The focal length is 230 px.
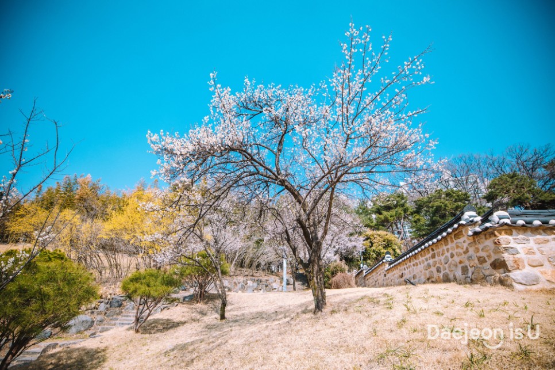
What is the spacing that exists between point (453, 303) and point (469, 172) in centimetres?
2512

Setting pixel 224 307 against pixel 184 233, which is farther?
pixel 224 307

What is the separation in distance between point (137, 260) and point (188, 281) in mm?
4487

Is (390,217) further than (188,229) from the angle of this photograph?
Yes

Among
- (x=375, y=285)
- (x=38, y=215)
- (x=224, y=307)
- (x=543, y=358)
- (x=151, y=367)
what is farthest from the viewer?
(x=38, y=215)

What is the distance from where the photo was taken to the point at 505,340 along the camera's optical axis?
2.38 meters

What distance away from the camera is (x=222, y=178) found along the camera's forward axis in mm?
5352

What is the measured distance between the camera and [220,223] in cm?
857

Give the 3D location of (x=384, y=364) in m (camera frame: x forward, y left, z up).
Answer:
(2.50, -1.17, -1.96)

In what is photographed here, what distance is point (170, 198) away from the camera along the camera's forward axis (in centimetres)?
588

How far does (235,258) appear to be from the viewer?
1938cm

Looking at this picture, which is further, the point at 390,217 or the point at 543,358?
the point at 390,217

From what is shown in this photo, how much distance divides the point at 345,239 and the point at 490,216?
14.5 m

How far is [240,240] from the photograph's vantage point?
47.7ft

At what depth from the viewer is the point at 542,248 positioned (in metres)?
4.21

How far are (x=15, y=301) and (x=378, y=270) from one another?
13.0m

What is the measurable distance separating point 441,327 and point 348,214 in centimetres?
1435

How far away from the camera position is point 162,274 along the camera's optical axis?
880 cm

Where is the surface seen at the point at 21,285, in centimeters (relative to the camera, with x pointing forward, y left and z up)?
(459, 514, -202)

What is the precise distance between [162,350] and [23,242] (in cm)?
2130

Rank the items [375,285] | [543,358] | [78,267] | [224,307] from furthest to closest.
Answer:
[375,285]
[224,307]
[78,267]
[543,358]

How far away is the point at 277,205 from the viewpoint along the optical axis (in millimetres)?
6582

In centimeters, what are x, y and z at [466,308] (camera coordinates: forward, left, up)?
(347, -287, -186)
